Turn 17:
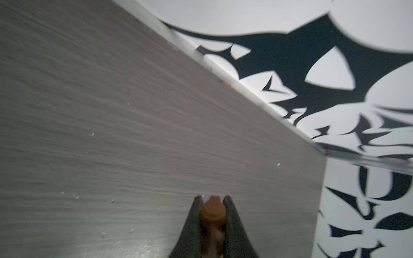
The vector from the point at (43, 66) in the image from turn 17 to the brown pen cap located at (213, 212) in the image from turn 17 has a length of 23 cm.
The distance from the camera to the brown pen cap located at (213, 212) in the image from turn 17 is 6 cm.
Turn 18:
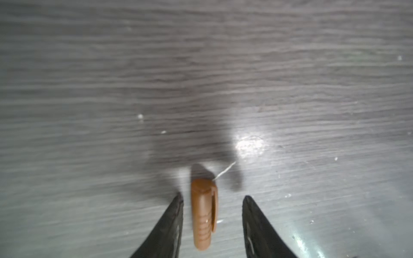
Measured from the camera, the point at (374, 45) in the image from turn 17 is 20 cm away.
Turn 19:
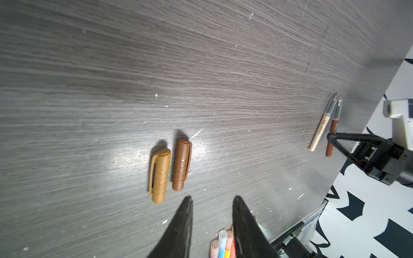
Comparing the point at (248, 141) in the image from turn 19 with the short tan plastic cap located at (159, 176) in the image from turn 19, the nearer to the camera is the short tan plastic cap located at (159, 176) in the image from turn 19.
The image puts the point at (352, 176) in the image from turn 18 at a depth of 12 cm.
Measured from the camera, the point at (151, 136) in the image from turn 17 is 23 cm away.
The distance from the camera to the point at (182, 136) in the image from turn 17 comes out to 26 cm.
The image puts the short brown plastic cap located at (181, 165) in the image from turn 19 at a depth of 15 cm.
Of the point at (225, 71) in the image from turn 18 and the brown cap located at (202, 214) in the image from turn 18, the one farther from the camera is the brown cap located at (202, 214) in the image from turn 18.
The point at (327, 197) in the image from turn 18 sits 12 cm from the camera.
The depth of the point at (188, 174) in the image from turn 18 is 9 cm.
